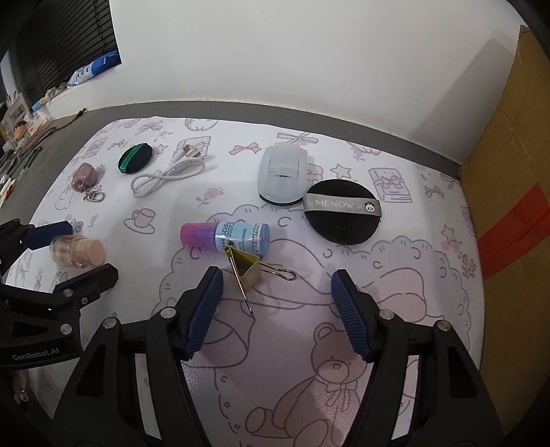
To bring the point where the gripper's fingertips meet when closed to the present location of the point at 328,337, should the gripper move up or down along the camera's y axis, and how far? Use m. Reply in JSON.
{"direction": "down", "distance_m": 0.032}

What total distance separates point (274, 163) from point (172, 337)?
0.136 m

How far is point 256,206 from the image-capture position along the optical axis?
155 mm

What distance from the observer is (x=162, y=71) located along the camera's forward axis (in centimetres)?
22.4

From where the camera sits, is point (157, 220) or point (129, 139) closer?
point (157, 220)

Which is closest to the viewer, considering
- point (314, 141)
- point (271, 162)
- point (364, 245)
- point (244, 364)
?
point (244, 364)

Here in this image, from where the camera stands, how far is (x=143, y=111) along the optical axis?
256 millimetres

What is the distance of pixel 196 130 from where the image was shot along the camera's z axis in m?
0.213

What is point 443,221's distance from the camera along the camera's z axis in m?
0.150

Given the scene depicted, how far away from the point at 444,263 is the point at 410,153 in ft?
0.438

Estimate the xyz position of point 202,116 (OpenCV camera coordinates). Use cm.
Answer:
(-9.1, -12.5, 23.0)

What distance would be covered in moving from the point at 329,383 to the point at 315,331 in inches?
1.34

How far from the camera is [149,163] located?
0.603ft

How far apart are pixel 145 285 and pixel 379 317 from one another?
0.138m

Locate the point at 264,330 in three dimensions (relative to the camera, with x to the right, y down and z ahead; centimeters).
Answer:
(-0.6, 6.4, 10.8)

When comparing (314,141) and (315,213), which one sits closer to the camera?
(315,213)

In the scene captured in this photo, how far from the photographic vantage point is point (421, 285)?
120mm

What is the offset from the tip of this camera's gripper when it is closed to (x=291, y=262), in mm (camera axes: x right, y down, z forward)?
(9, -8, 2)

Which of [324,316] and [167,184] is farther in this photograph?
[167,184]

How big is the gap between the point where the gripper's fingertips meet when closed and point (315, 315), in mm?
34

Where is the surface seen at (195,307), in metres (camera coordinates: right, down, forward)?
(-0.032, 0.036, 0.075)

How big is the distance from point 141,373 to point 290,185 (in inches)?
6.60

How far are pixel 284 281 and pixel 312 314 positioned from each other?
0.087 feet

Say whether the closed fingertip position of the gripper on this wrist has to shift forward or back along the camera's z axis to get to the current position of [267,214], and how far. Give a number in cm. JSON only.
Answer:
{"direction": "forward", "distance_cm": 2.2}

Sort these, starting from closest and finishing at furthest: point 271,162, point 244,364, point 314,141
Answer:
1. point 244,364
2. point 271,162
3. point 314,141

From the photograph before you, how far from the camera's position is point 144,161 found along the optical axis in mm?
178

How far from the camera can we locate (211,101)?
25.3 cm
